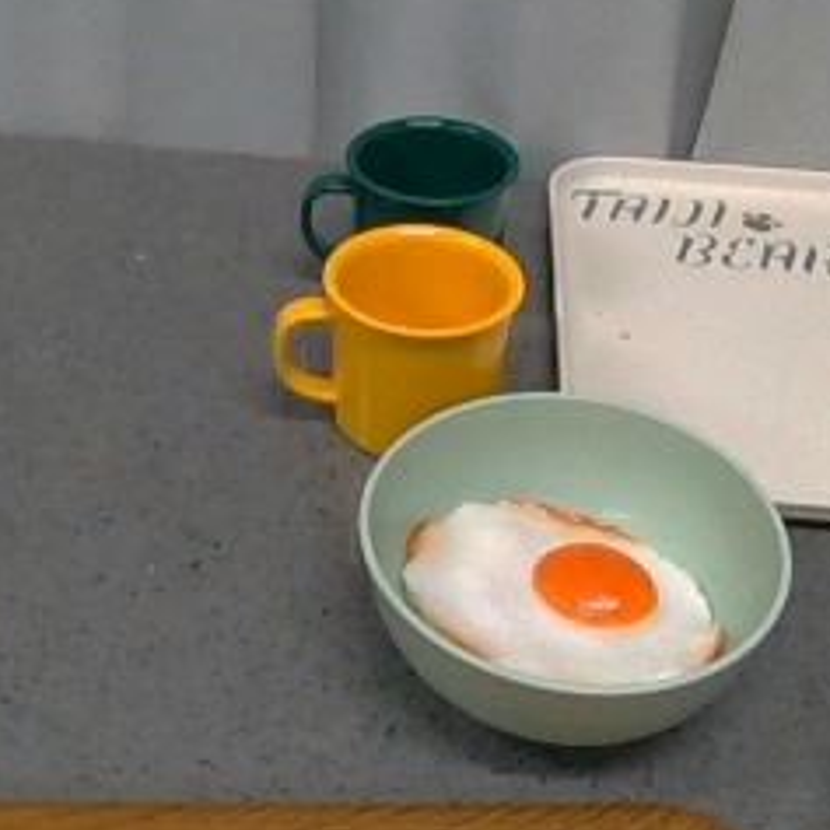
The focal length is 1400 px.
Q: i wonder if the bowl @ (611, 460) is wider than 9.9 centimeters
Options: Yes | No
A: Yes
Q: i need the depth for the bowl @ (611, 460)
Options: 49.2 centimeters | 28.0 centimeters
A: 49.2 centimeters
